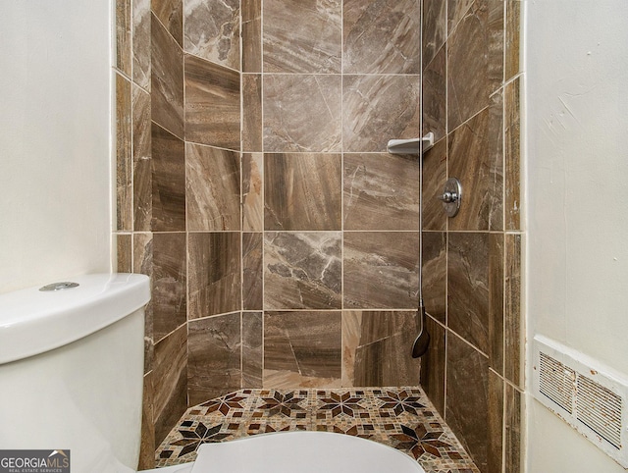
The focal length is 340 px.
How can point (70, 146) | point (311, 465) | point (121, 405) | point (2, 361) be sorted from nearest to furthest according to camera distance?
point (2, 361), point (121, 405), point (70, 146), point (311, 465)

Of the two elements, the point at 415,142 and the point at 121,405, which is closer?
the point at 121,405

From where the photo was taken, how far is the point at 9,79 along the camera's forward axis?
0.55 m

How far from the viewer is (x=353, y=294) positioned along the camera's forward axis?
4.76ft

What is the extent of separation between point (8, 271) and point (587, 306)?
898 millimetres

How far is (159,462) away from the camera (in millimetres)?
983

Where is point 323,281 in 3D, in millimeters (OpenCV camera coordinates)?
(40, 191, 1450)

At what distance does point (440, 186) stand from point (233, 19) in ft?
3.58

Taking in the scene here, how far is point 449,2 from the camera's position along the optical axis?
117 cm

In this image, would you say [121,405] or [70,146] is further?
[70,146]

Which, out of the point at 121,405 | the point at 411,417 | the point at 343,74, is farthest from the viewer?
the point at 343,74

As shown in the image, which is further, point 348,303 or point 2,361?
point 348,303

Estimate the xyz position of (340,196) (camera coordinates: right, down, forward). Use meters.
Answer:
(0.11, -0.17, 1.44)

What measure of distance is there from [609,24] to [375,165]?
100 centimetres

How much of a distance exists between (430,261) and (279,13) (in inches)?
47.8

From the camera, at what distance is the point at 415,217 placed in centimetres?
144

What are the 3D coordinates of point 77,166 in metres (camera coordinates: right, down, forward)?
(-0.51, -0.15, 0.72)

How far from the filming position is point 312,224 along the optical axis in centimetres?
145

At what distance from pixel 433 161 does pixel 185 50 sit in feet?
3.40

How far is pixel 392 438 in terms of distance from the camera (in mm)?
1067

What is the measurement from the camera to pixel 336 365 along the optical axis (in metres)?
1.45

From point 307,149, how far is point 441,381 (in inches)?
40.8

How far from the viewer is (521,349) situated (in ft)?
2.13
